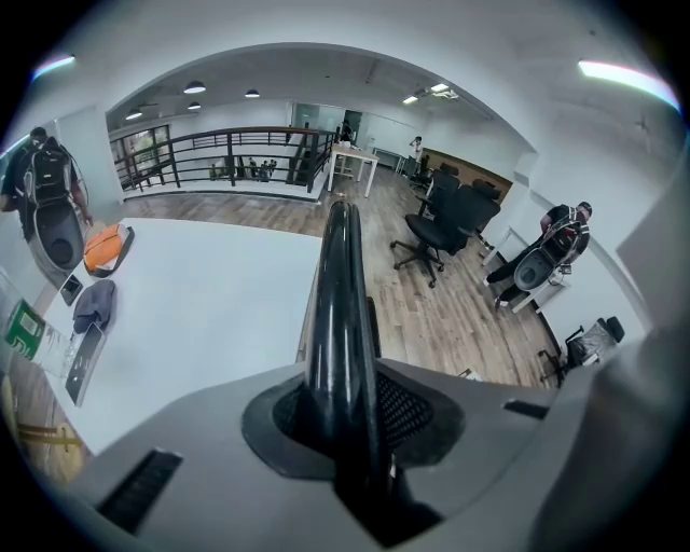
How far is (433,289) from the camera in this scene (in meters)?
1.569

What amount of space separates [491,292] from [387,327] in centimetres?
175.9

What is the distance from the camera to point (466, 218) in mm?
1383

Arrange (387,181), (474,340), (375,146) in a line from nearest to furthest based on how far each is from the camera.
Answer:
(474,340) → (387,181) → (375,146)

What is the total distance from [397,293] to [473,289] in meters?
1.167

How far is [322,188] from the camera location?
289.2cm

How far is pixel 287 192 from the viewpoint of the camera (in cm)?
234.2

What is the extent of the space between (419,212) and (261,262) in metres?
1.757

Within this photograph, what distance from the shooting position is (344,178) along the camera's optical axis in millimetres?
3723

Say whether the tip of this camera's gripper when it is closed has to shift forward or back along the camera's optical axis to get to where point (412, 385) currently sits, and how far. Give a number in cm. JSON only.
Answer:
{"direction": "back", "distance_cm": 3.6}

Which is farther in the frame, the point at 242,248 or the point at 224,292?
the point at 242,248

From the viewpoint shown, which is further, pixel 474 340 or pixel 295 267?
pixel 474 340

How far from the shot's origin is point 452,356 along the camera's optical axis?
1082mm

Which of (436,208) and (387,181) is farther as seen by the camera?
(387,181)

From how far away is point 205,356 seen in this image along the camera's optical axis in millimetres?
194

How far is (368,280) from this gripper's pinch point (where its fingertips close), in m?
1.362

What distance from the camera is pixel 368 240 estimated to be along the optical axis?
1.910 meters

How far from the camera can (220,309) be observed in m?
0.252

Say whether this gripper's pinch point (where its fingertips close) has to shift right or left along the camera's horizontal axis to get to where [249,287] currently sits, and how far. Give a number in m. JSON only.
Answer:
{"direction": "left", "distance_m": 0.201}

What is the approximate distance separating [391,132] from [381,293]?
22.465ft

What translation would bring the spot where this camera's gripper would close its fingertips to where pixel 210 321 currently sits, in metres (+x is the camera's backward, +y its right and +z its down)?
(-0.123, -0.246, 0.023)

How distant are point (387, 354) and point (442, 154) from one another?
20.866ft

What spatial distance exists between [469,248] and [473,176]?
2.437 meters

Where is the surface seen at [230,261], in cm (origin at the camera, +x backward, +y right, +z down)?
(-32.8, -26.8, -4.0)

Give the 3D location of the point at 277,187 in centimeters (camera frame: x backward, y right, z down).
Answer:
(-244.3, -117.1, -156.3)

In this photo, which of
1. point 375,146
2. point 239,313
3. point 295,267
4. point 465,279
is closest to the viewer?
point 239,313

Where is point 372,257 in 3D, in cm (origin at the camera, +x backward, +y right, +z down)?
(-171.3, 27.8, -23.0)
